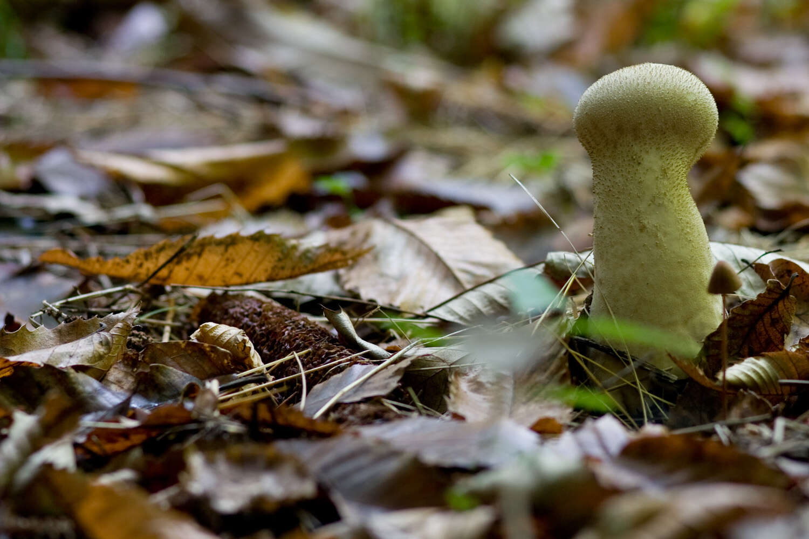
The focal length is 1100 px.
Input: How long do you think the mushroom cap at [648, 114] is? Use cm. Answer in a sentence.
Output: I'd put the mushroom cap at [648, 114] at 4.2 cm.
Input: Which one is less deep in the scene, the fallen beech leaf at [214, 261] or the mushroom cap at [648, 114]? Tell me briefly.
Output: Going with the mushroom cap.
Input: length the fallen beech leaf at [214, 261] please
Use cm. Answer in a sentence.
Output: I'd say 11.9 cm.
